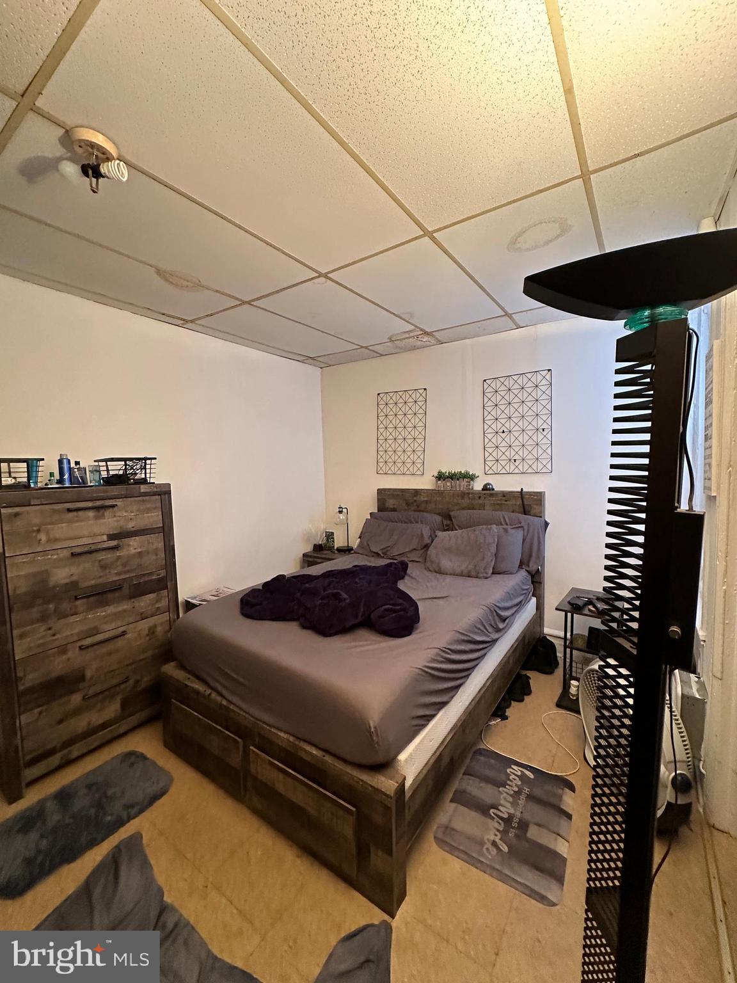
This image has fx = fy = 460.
- What depth would a depth sensor at the camera report for the purple fur blanket in m?
= 2.66
- Figure out whether the gray pillow @ (510, 519) or pixel (211, 39) is nearer the camera.
= pixel (211, 39)
- I need the depth offset of pixel (87, 415) relative to pixel (560, 89), please. [m]
= 1.47
- What distance separates the wooden bed frame from the camera in m?
= 2.03
- Camera-to-pixel (479, 351) range in m?
= 4.16
